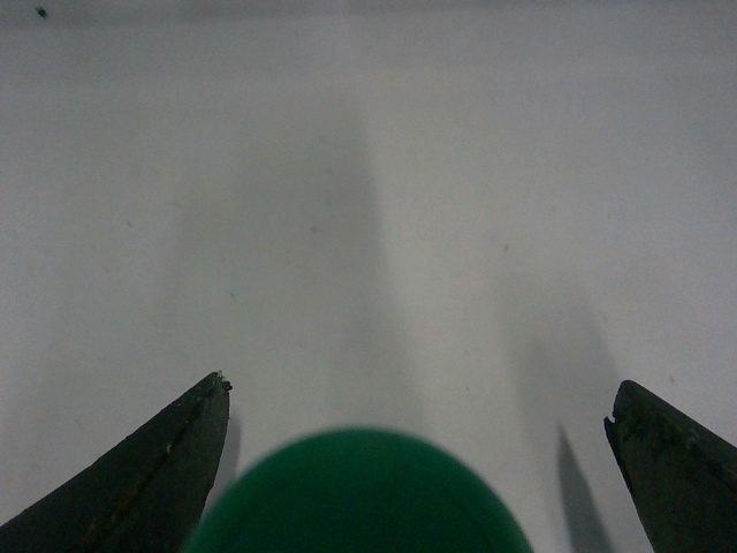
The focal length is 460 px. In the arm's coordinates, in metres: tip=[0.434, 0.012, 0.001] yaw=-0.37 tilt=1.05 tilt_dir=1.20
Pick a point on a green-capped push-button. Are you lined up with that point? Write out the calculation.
Green-capped push-button: at (359, 494)
Going straight down, the gripper lands at: (411, 424)
Offset right in the picture ≈ -0.012 m
Offset up in the picture ≈ -0.023 m
Picture right, in the arm's axes = (cos(yaw), sin(yaw)) = (cos(-0.37), sin(-0.37)) = (0.932, -0.362)
Picture up, in the arm's axes = (-sin(yaw), cos(yaw)) = (0.362, 0.932)
Move = offset right · picture right + offset up · picture up = -0.012 · (0.932, -0.362) + (-0.023) · (0.362, 0.932) = (-0.020, -0.017) m
Target = tip + move = (0.434, 0.012) + (-0.020, -0.017) = (0.414, -0.005) m
Length of the move = √((-0.020)² + (-0.017)²) = 0.026 m
Lined up (within 0.02 m)? 0.026 ≥ 0.02, so no
